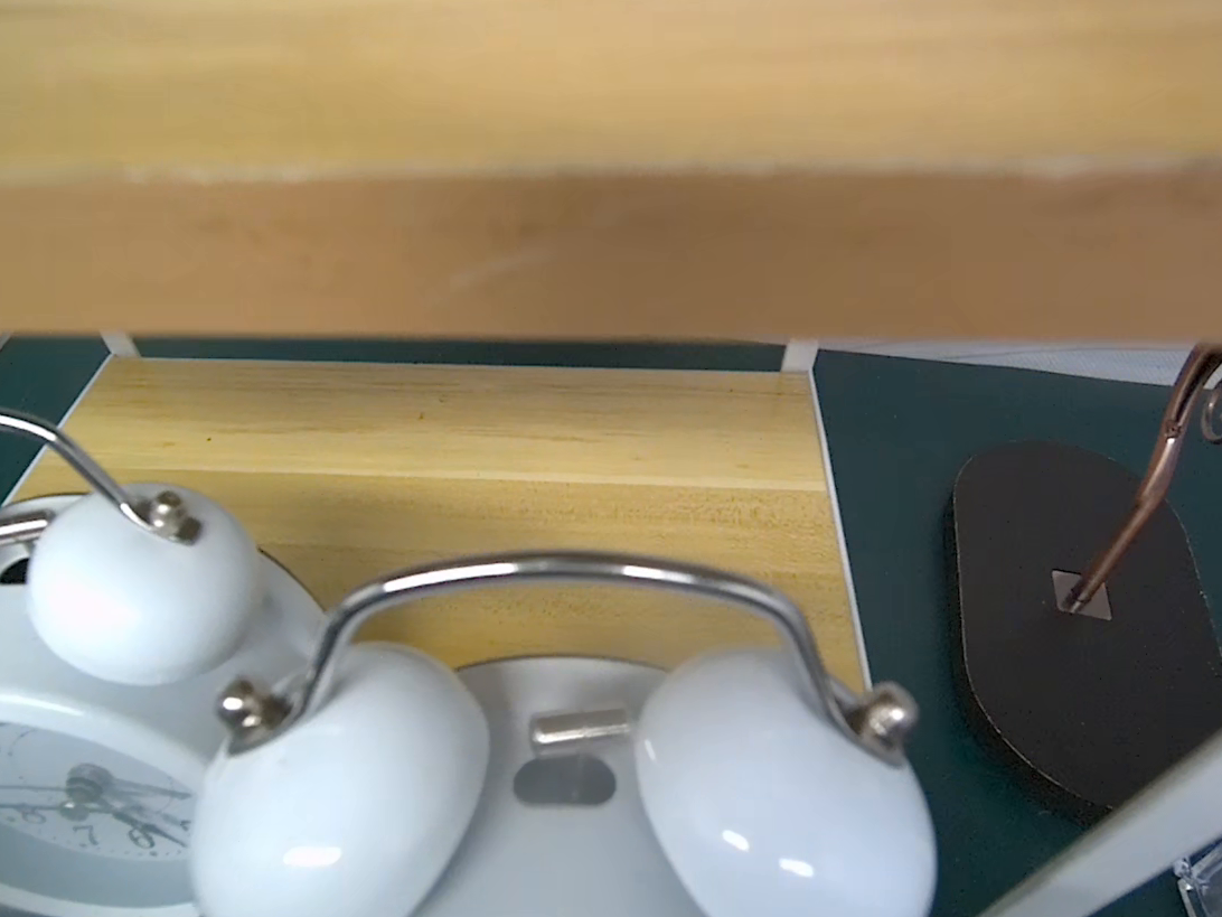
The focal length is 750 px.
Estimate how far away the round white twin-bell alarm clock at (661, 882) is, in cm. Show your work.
Physical size ≈ 7.5 cm
Edge pixels: (195, 882), (933, 882)
Apparent size = 933 − 195 = 738 px
Depth = focal length × physical size / apparent size = 750 × 7.5 / 738 = 7.6 cm
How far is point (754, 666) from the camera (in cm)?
8.8
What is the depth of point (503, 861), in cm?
8.0
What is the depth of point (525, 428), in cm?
29.0
